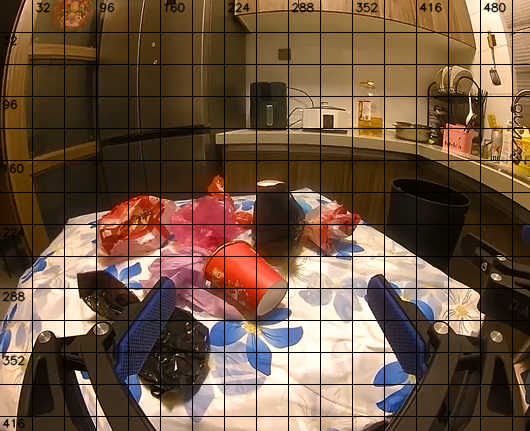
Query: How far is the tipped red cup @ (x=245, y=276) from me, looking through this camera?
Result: 25.2 cm
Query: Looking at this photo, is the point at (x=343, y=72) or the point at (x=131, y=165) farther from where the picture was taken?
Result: the point at (x=343, y=72)
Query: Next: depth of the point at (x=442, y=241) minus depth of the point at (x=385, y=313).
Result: 33.4 cm
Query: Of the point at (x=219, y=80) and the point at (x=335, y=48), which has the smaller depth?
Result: the point at (x=219, y=80)
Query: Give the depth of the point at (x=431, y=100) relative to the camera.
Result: 118.9 cm
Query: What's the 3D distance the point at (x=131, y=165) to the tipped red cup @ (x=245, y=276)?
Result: 111.3 cm
